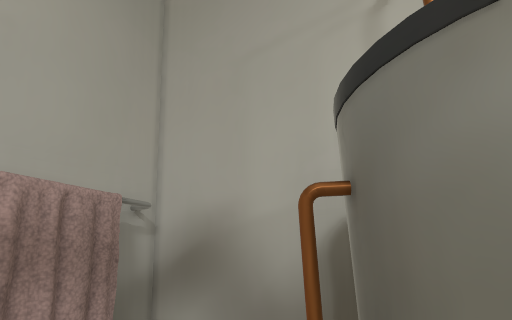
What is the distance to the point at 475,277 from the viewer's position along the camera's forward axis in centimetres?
24.0

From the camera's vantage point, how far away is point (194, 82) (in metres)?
1.128

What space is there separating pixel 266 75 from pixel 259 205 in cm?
38.7

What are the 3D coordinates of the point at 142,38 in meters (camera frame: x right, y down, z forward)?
(-0.378, -0.405, 1.135)

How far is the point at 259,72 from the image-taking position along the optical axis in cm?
102.9

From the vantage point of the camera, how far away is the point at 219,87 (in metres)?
1.079

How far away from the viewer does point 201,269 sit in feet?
3.114

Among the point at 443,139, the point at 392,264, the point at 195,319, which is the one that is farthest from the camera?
the point at 195,319

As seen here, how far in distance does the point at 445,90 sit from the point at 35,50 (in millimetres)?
849

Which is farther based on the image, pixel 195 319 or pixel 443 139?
pixel 195 319

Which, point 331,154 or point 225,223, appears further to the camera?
point 225,223

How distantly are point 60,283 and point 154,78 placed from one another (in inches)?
28.31

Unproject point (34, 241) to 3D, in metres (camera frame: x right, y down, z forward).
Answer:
(-0.411, 0.151, 0.633)

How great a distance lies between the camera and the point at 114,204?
2.666ft

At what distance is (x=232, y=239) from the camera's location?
3.058 feet

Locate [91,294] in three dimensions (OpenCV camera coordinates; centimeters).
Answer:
(-35.3, 28.8, 73.0)

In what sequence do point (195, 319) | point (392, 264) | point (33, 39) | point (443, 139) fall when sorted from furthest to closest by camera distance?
point (195, 319), point (33, 39), point (392, 264), point (443, 139)

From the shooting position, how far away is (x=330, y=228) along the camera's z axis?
83.1 cm

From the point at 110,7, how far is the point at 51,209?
65.9 centimetres

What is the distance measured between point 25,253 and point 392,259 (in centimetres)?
62.6

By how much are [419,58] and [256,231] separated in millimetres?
687

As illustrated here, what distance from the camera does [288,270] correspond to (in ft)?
2.782

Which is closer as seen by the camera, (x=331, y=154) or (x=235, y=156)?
(x=331, y=154)
